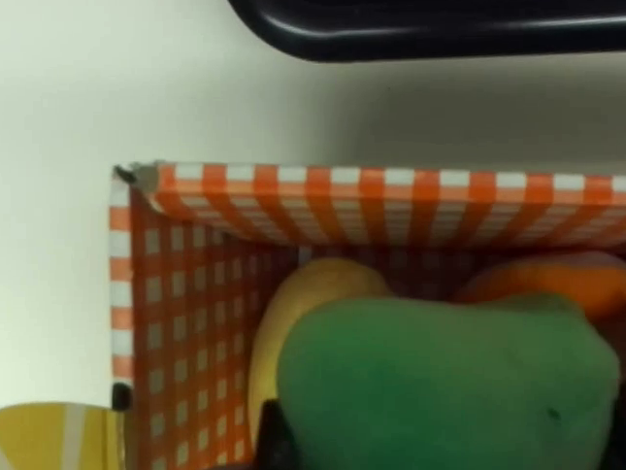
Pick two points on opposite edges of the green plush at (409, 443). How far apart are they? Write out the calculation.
True size ≈ 6.5 cm
Opposite edges: (299, 446), (605, 439)
Size in pixels = sqrt((605 - 299)^2 + (446 - 439)^2) = 306 px
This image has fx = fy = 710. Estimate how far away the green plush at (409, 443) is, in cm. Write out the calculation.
Depth = focal length * true size / size in pixels = 710 * 6.5 / 306 = 15.1 cm
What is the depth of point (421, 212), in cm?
15.1
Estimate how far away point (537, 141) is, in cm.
22.7
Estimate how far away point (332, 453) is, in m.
0.14
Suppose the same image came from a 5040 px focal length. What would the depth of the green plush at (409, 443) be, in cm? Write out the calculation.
Depth = focal length * true size / size in pixels = 5040 * 6.5 / 306 = 107.1 cm
